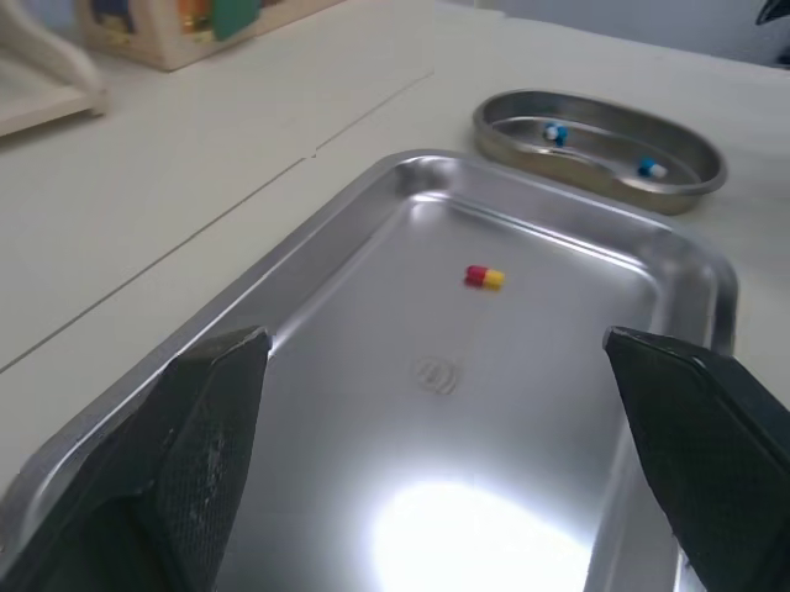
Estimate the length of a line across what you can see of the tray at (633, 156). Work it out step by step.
Actual size ≈ 17.1 cm
Opposite edges: (479, 108), (722, 184)
Size in the image = √((722 − 479)² + (184 − 108)²) = 255 px
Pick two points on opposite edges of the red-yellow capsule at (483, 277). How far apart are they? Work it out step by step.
Actual size ≈ 2.0 cm
Opposite edges: (467, 274), (503, 281)
Size in the image = √((503 − 467)² + (281 − 274)²) = 37 px
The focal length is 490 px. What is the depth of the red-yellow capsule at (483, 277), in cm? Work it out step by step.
Depth = focal length × actual size ÷ size in the image = 490 × 2.0 ÷ 37 = 26.5 cm
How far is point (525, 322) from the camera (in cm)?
24.8
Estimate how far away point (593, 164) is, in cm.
31.4
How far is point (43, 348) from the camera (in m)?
0.216
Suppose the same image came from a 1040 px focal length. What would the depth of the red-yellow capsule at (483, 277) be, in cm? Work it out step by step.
Depth = focal length × actual size ÷ size in the image = 1040 × 2.0 ÷ 37 = 56.2 cm
